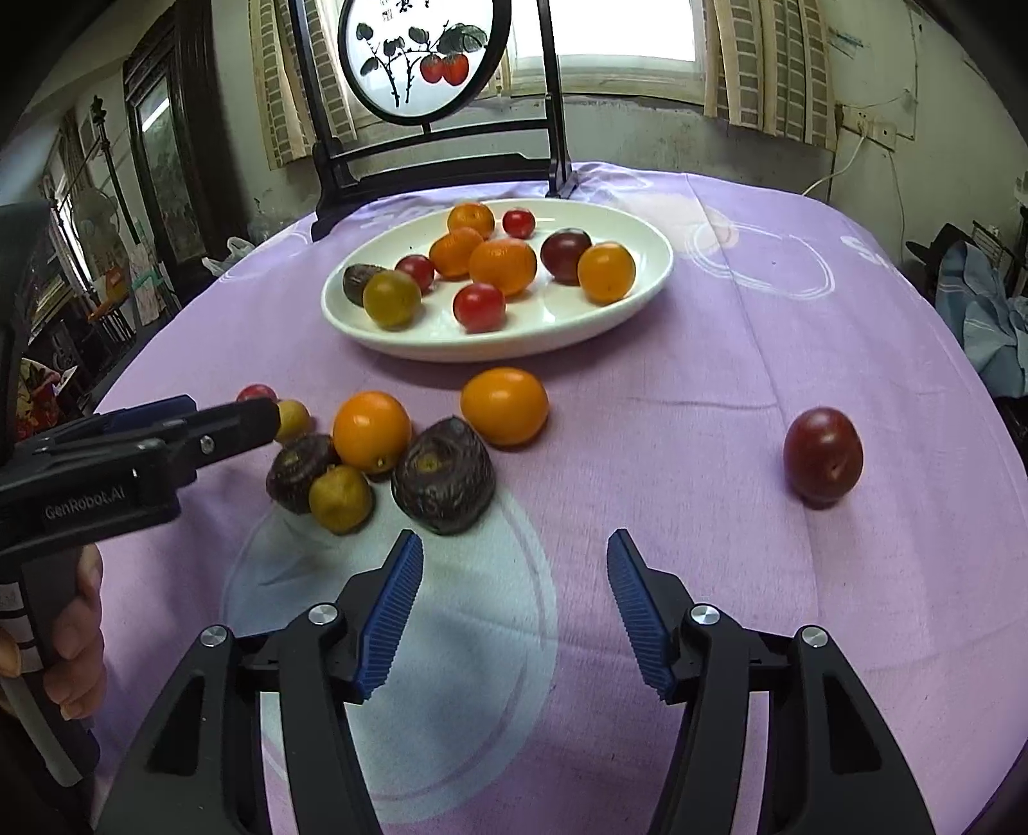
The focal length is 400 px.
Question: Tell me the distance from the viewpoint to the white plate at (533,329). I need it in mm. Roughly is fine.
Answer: The white plate at (533,329) sits about 179 millimeters away.

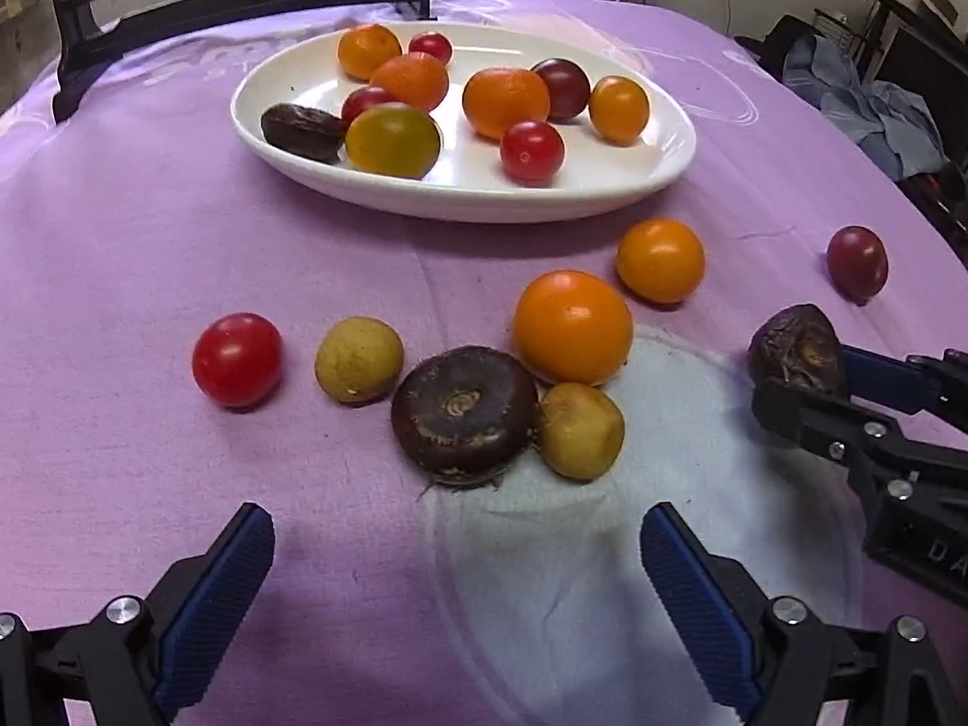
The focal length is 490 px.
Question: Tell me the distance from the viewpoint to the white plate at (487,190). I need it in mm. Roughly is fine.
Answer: The white plate at (487,190) sits about 160 millimeters away.

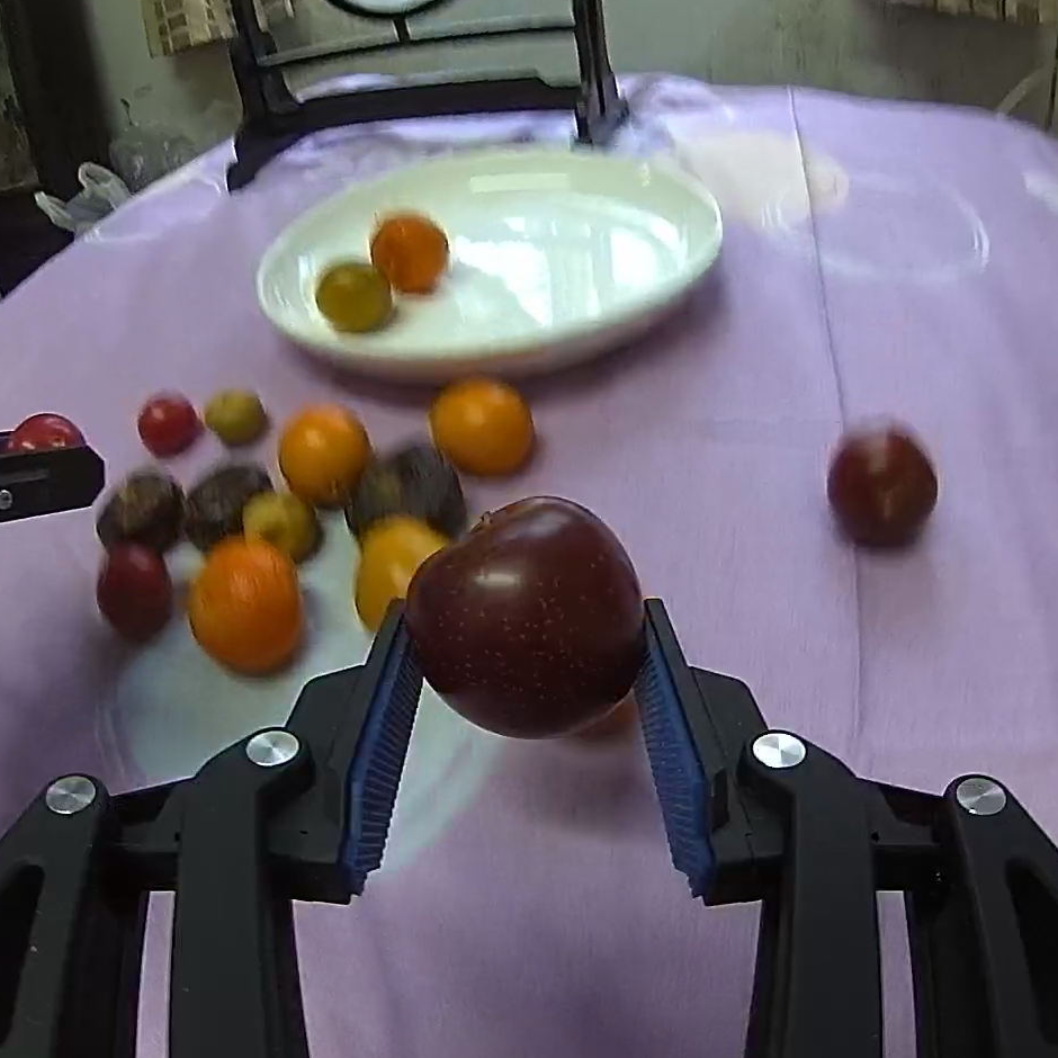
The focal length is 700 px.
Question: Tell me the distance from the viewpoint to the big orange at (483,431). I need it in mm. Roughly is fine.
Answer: The big orange at (483,431) sits about 258 millimeters away.

